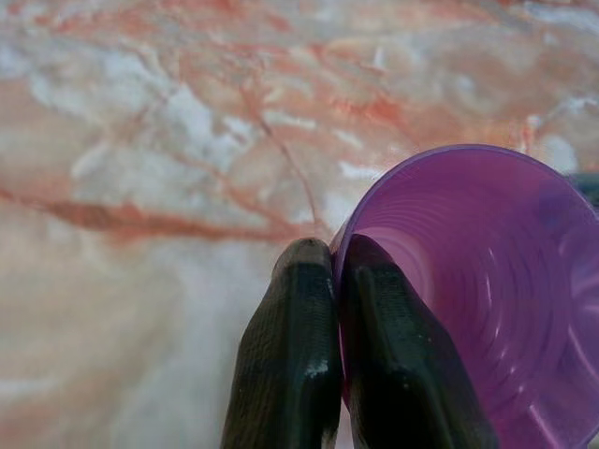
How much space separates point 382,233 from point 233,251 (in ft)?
0.283

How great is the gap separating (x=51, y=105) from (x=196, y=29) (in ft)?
0.421

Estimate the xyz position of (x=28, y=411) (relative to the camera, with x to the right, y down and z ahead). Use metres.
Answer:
(-0.110, 0.076, 0.153)

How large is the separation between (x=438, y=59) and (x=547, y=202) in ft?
0.924

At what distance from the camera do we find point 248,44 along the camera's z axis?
30.7 cm

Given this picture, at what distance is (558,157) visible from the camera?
0.291 meters

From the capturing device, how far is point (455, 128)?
29.1 cm

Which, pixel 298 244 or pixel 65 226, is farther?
pixel 65 226

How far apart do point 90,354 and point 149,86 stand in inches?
7.14

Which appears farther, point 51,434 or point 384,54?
point 384,54

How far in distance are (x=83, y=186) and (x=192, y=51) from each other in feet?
0.463

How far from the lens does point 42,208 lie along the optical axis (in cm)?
20.2

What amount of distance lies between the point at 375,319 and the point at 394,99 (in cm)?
26.8

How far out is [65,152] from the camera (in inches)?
8.77

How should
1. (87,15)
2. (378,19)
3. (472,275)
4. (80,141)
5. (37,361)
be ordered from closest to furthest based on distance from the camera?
(472,275) → (37,361) → (80,141) → (87,15) → (378,19)

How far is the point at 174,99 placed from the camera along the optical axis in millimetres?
259

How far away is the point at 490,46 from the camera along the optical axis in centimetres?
36.8

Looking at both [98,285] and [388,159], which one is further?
[388,159]

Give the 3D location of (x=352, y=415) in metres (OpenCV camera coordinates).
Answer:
(0.009, 0.034, 0.068)

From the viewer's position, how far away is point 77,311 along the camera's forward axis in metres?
0.176

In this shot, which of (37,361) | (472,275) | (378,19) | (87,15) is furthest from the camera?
(378,19)

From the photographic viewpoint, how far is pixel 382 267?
0.238 ft

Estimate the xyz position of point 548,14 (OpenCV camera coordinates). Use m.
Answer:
(0.279, -0.236, 0.427)
